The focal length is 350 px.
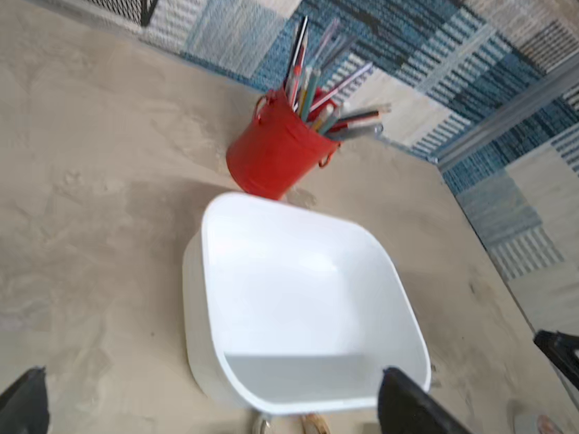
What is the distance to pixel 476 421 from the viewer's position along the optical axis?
1.608ft

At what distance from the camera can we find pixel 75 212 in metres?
0.267

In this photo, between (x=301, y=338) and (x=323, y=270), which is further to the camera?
(x=323, y=270)

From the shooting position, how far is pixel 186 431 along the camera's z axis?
254mm

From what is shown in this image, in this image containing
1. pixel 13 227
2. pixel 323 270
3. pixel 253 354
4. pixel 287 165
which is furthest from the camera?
pixel 323 270

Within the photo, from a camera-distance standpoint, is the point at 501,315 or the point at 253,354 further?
the point at 501,315

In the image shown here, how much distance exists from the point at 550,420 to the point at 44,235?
650mm

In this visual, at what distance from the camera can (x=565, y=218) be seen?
2.484ft

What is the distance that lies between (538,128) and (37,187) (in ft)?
2.888

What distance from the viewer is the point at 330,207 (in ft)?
1.705

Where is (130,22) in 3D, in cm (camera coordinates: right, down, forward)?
(-22.1, -25.5, 43.3)

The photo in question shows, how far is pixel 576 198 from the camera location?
748mm

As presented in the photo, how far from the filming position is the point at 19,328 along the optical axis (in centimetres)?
20.7

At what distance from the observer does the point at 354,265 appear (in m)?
0.445

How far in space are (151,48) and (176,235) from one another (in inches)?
10.73

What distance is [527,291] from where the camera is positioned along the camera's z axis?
0.784 meters

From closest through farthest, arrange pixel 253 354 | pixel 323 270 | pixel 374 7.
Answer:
pixel 253 354 → pixel 323 270 → pixel 374 7

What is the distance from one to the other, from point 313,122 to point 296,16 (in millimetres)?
214

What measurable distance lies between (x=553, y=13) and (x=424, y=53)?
0.708 feet

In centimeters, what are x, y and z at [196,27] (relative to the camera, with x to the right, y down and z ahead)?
(-13.8, -26.2, 48.0)

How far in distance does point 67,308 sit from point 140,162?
15.6 cm

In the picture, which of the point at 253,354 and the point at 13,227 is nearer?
the point at 13,227

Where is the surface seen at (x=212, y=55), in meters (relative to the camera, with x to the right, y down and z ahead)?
(-0.122, -0.240, 0.523)
